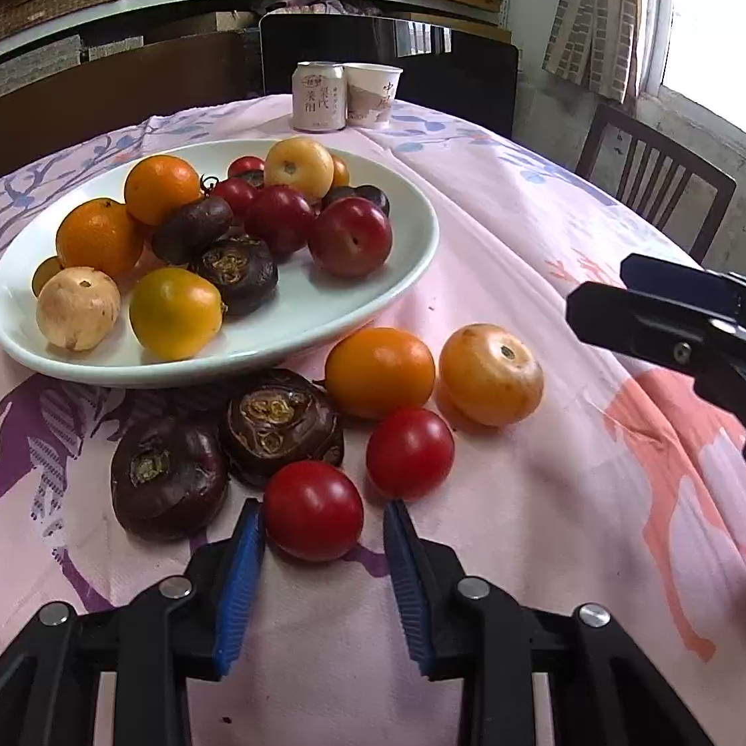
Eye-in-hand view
the small glossy red tomato_width (m): 0.029
the white paper cup depth (from camera) (m): 0.382
closer to viewer the pink cotton cloth vs the small glossy red tomato: small glossy red tomato
lens-to-smooth orange citrus fruit distance (m): 0.139
farther from viewpoint the white drink can vs the white oval ceramic plate: white drink can
